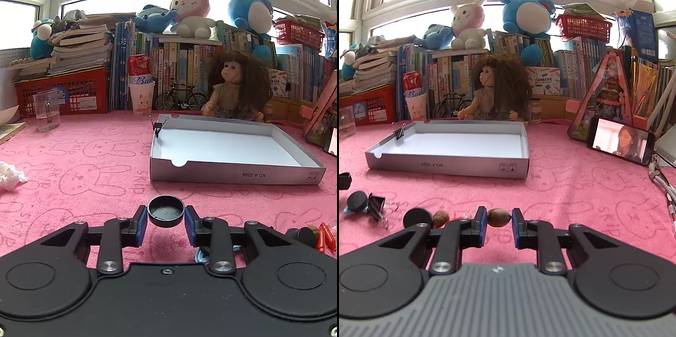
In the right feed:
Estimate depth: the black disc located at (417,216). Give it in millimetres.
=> Around 188 mm
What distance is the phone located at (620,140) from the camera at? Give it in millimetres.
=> Around 387 mm
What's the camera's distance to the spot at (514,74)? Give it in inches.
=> Around 19.1 in
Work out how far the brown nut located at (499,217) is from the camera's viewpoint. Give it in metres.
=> Around 0.140 m
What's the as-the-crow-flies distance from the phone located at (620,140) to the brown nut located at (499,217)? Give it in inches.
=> Around 14.8 in
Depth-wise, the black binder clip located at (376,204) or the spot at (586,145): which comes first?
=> The black binder clip located at (376,204)
